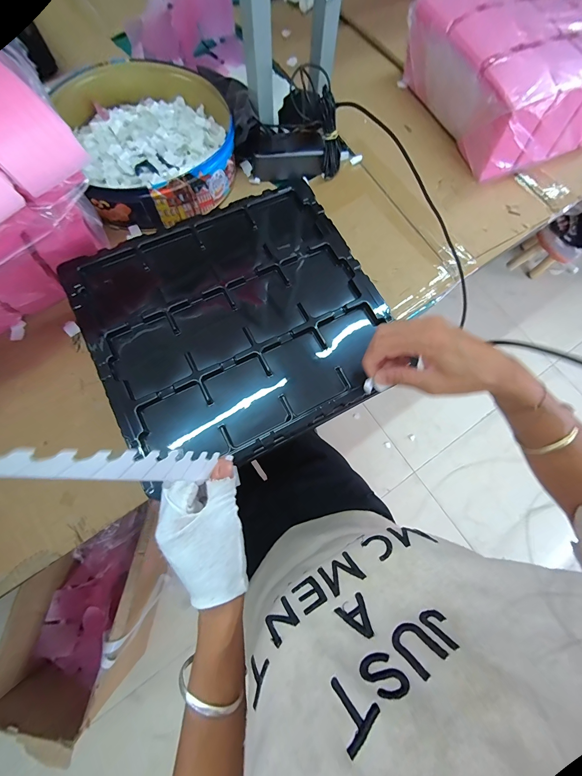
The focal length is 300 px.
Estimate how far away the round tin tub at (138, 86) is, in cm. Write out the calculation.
Edge pixels: (55, 108), (229, 110)
Real size ≈ 30.0 cm
Size in the image = √((229 - 55)² + (110 - 108)²) = 174 px
Depth = focal length × real size / size in the image = 300 × 30.0 / 174 = 51.7 cm
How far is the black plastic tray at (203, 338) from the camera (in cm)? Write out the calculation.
Edge pixels: (105, 393), (375, 286)
Real size ≈ 39.0 cm
Size in the image = √((375 - 105)² + (393 - 286)²) = 290 px
Depth = focal length × real size / size in the image = 300 × 39.0 / 290 = 40.3 cm
